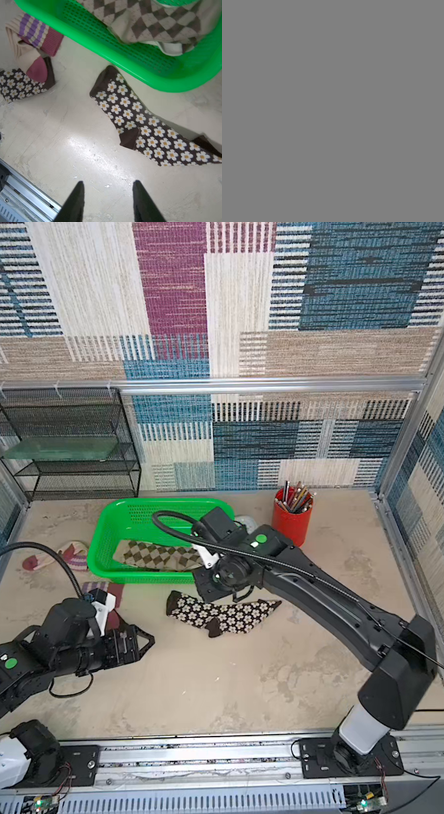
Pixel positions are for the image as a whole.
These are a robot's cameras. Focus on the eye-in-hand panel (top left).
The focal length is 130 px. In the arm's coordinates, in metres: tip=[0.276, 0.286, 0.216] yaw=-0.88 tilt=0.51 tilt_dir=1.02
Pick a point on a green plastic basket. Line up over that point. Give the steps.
Green plastic basket: at (186, 87)
Spot straight below the gripper: (125, 141)
Offset right in the image ≈ 0.091 m
Offset up in the image ≈ 0.090 m
Image right, in the arm's axes = (cos(yaw), sin(yaw)) = (cos(-0.88), sin(-0.88)) = (0.637, -0.771)
Image up, in the arm's axes = (-sin(yaw), cos(yaw)) = (0.771, 0.637)
Move = offset right × image right + offset up × image up = 0.091 × (0.637, -0.771) + 0.090 × (0.771, 0.637) = (0.127, -0.013) m
New position = tip + move = (0.276, 0.286) + (0.127, -0.013) = (0.403, 0.273) m
Distance to move = √(0.127² + (-0.013)²) = 0.128 m
Lined up to begin with (within 0.02 m)? 0.128 ≥ 0.02, so no
